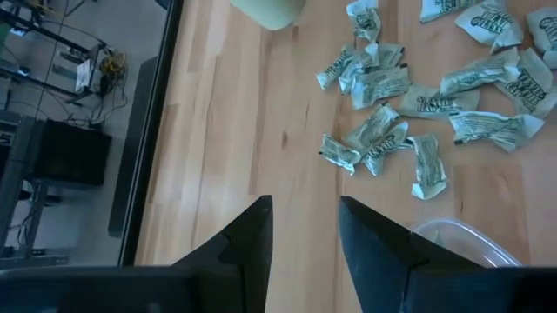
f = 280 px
- Relative to the small pale packet @ (476, 125), is the gripper on the right or the left in this photo?
- Left.
- Does the small pale packet @ (476, 125) need to move down or up in the image so that it reaches the green-and-white Stevia packet @ (430, 186)?
- Down.
- What direction should the gripper shift laterally to get closer to the green-and-white Stevia packet @ (430, 186)?
- Right.
- Would a 200 millimetres forward shift leave the gripper's fingertips short of the green-and-white Stevia packet @ (430, 186)?
- No.
